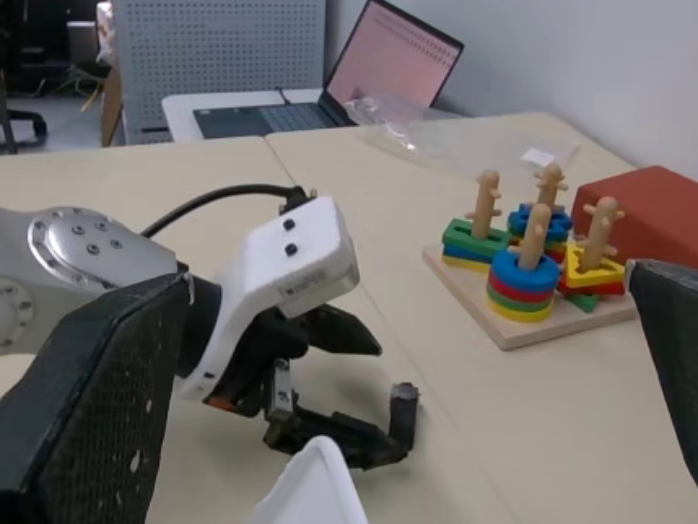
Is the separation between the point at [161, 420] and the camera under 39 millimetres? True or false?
false
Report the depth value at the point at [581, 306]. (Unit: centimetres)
49.0 centimetres
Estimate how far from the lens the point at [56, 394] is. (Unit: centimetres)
6.6 centimetres
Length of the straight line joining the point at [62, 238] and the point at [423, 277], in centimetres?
32.0 centimetres
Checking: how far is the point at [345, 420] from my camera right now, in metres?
0.327 metres
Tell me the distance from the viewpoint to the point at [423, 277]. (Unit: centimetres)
53.0 centimetres
